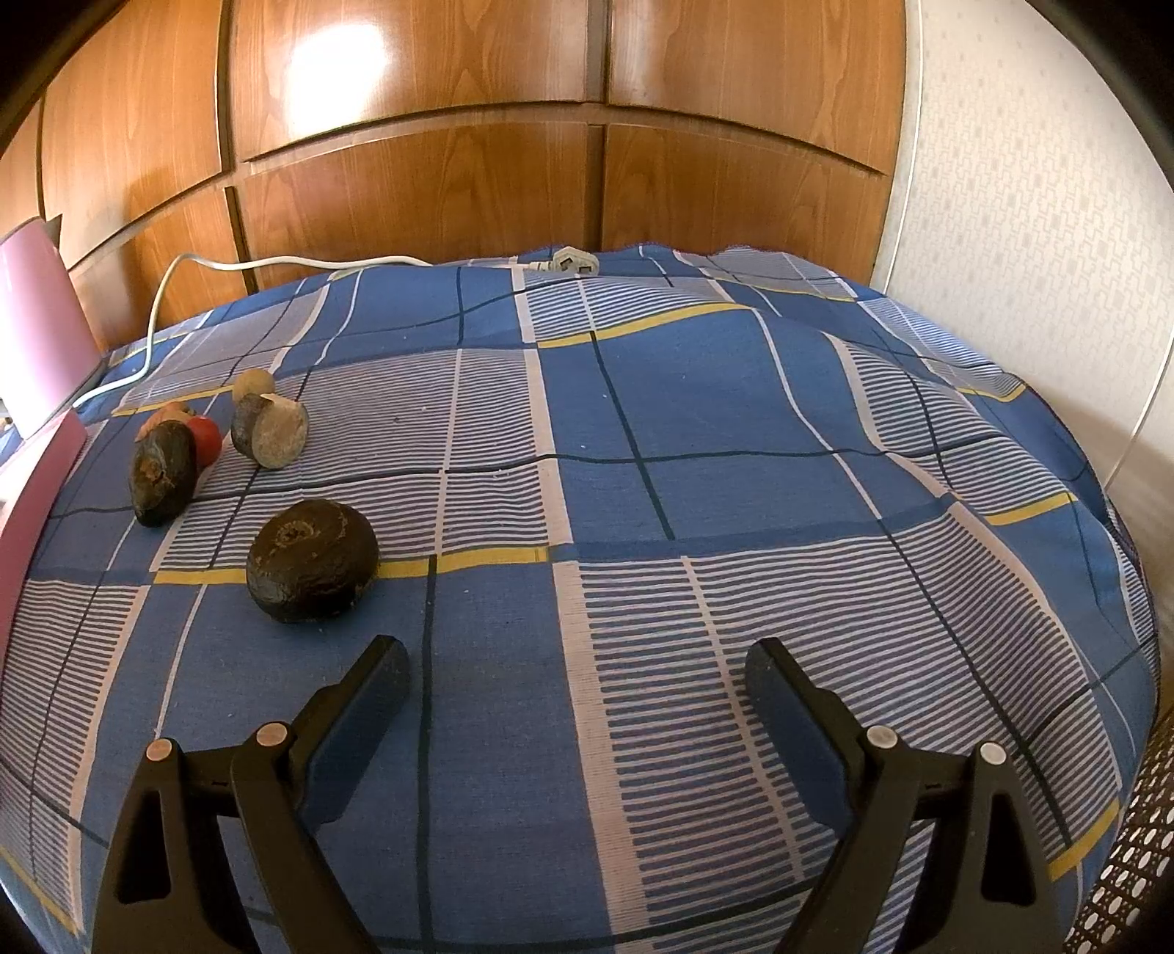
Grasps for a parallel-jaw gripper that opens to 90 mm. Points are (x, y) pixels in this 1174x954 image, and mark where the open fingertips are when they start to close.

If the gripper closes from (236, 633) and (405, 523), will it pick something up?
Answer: Yes

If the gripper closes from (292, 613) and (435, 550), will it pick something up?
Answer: No

